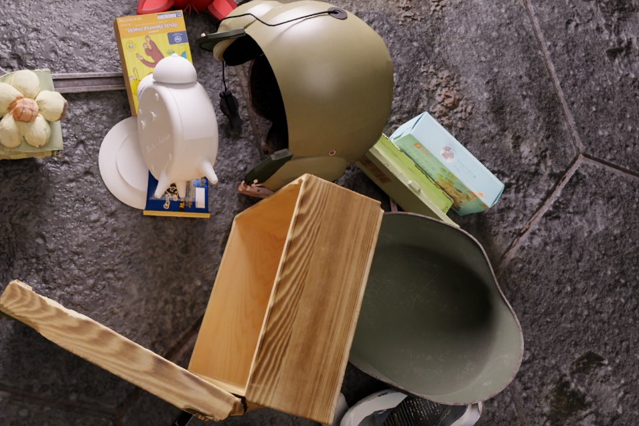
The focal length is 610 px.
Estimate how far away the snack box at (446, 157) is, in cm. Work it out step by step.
Opposite edges: (405, 122), (490, 207)
Physical size ≈ 18.5 cm
Apparent size = sqrt((490 - 405)^2 + (207 - 122)^2) = 120 px
Distance from the camera = focal length * physical size / apparent size = 610 * 18.5 / 120 = 94.0 cm
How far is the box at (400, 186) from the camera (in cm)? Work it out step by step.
Opposite edges: (373, 145), (457, 227)
Physical size ≈ 17.3 cm
Apparent size = sqrt((457 - 373)^2 + (227 - 145)^2) = 117 px
Distance from the camera = focal length * physical size / apparent size = 610 * 17.3 / 117 = 90.2 cm
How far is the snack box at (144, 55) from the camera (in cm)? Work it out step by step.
Opposite edges: (116, 18), (136, 114)
Physical size ≈ 13.3 cm
Apparent size = sqrt((136 - 116)^2 + (114 - 18)^2) = 98 px
Distance from the camera = focal length * physical size / apparent size = 610 * 13.3 / 98 = 82.8 cm
